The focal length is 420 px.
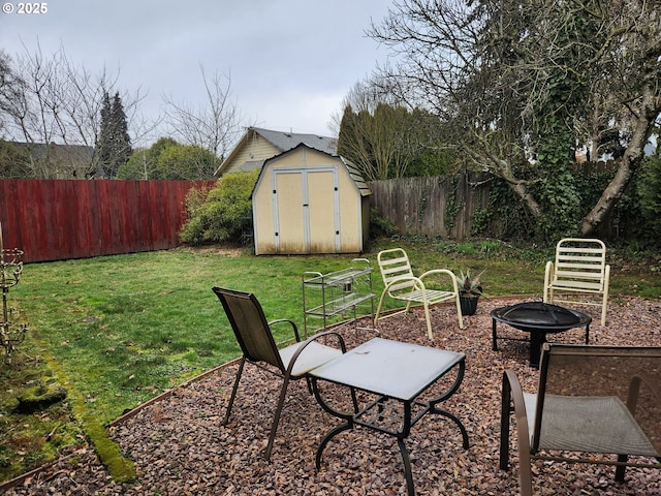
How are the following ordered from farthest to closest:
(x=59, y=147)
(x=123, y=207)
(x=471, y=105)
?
1. (x=59, y=147)
2. (x=123, y=207)
3. (x=471, y=105)

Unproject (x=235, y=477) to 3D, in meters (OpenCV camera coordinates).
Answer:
(-0.47, 1.13, 2.07)

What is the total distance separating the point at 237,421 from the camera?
261 cm

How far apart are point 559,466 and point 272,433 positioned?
1445 millimetres

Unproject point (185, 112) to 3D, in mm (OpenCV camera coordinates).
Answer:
(-5736, -5369, 16578)

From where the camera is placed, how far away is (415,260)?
865 cm

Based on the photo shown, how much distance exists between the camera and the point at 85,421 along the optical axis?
2.61 meters

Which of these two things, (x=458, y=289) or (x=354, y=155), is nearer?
(x=458, y=289)

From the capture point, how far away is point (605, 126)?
1167 cm

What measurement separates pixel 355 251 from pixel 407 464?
7.69m

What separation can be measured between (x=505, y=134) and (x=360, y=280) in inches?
184

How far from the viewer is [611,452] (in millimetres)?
1574

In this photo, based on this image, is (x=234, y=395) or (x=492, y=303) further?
(x=492, y=303)

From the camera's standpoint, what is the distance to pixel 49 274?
25.2 feet

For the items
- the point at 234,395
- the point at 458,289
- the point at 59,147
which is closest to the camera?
the point at 234,395

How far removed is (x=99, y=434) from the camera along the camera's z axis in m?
2.46

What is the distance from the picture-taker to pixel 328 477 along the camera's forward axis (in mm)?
2037

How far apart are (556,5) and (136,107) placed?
1311cm

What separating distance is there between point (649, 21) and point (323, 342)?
251 inches

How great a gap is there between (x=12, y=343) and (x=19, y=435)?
1.70m

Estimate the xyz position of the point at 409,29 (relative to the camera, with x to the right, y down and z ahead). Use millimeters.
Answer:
(1595, -4411, 8469)

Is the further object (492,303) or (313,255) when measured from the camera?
(313,255)

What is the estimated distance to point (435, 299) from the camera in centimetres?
416
